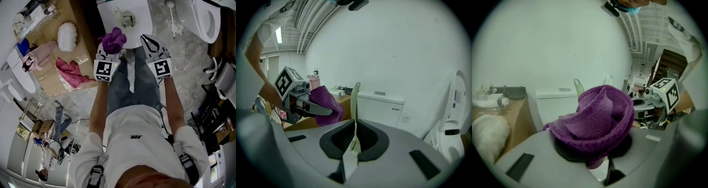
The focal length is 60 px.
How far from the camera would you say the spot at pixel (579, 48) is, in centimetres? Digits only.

51.1

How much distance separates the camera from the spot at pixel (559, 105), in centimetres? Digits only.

34.4

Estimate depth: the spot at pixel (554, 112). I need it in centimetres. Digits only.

33.3

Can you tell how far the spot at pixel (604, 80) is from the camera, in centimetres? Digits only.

104.6

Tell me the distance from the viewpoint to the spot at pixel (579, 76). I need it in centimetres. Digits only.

63.6

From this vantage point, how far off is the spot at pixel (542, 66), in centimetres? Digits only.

34.5

